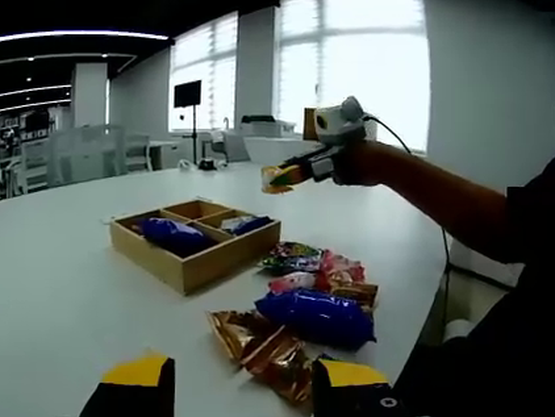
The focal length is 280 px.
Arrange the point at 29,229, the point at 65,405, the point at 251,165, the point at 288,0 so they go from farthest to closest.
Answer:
the point at 288,0, the point at 251,165, the point at 29,229, the point at 65,405

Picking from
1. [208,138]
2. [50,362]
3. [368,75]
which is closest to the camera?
[50,362]

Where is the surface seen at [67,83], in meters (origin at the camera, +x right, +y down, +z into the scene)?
(-4.565, -3.015, 4.430)

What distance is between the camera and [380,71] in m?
2.23

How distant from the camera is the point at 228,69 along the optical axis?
339.1 centimetres

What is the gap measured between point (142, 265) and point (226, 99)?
356.0 cm

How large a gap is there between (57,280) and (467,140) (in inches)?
99.66

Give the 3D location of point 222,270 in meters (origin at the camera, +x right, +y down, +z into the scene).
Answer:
(-0.071, 0.081, 0.352)

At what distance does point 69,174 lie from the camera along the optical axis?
107.7 centimetres

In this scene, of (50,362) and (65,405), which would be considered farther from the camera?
(50,362)

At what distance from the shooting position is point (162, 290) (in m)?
0.31

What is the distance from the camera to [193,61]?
12.416 ft

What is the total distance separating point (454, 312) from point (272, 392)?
6.147 ft

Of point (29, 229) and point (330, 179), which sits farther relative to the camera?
point (330, 179)

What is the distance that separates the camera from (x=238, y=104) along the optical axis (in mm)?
3320

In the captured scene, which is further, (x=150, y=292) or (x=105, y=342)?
(x=150, y=292)

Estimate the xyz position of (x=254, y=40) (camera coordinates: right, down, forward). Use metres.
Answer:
(-0.211, -2.094, 2.962)

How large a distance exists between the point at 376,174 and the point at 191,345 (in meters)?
0.37

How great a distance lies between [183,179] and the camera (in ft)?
3.23

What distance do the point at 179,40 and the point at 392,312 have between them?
505.3 cm

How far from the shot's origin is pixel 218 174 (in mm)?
1122

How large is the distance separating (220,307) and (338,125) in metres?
0.32

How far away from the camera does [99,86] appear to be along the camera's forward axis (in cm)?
428.4
